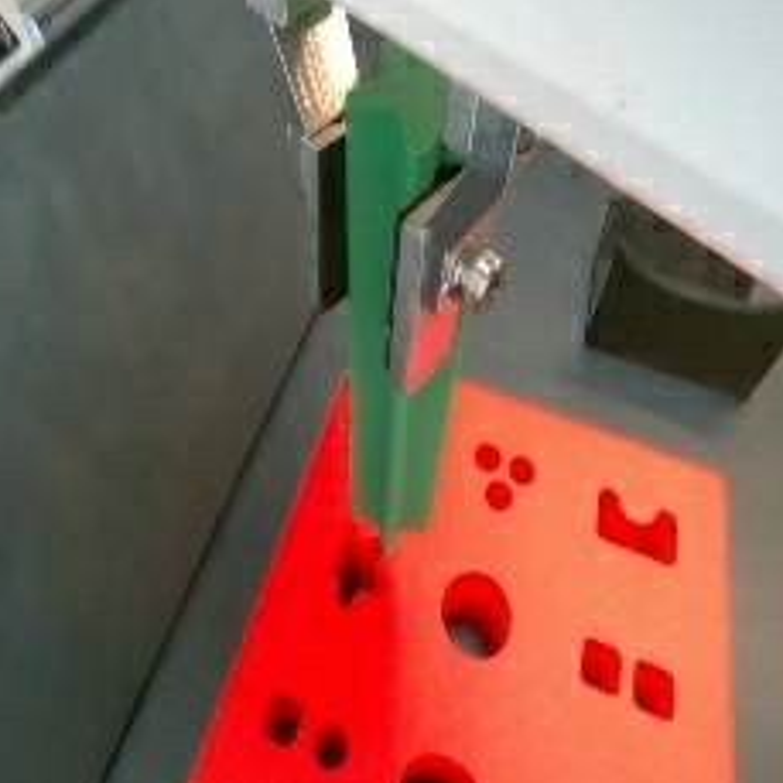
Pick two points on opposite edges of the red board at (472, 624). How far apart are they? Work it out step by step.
Real size ≈ 24.3 cm
Opposite edges: (254, 624), (730, 624)
Apparent size = 730 − 254 = 476 px
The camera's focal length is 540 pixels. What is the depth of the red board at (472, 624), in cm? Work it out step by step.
Depth = focal length × real size / apparent size = 540 × 24.3 / 476 = 27.6 cm
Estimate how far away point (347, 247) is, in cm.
14.4
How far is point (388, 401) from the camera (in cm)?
16.8
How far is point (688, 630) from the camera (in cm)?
26.9
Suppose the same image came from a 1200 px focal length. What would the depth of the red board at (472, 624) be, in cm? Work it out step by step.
Depth = focal length × real size / apparent size = 1200 × 24.3 / 476 = 61.3 cm
